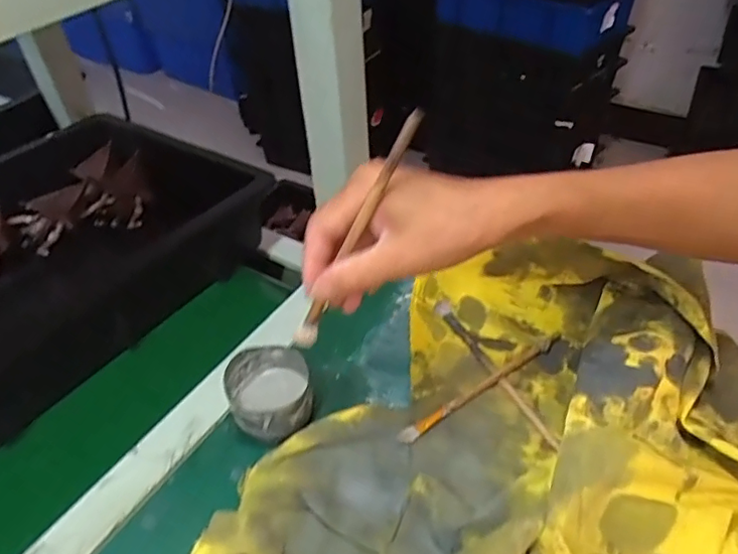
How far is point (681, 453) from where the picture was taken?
1.342ft

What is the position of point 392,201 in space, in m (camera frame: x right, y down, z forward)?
(0.013, -0.041, 0.310)

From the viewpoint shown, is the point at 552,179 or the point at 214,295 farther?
the point at 214,295

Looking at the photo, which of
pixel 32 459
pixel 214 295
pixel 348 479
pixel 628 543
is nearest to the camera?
pixel 628 543

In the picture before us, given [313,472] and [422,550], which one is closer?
[422,550]

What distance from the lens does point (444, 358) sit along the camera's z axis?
0.51 meters

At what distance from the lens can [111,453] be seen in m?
0.56

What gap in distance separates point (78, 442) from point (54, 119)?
1.459 ft

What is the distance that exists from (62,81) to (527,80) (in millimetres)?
1234

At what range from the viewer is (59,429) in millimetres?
538

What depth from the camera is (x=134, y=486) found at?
0.44 m

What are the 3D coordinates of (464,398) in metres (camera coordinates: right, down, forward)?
(0.078, 0.099, 0.465)

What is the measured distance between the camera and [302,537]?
1.278 ft

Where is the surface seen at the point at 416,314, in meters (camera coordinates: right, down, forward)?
(0.045, 0.036, 0.539)

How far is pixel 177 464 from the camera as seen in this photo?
1.466 ft

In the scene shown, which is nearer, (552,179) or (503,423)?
(552,179)

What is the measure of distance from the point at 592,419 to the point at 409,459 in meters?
0.14

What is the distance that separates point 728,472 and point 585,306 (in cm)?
18.3

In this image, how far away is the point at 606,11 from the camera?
1340 mm

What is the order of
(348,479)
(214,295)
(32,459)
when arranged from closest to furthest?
1. (348,479)
2. (32,459)
3. (214,295)

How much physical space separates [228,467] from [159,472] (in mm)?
54

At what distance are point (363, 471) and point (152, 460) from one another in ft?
0.56

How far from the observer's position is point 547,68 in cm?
152.6
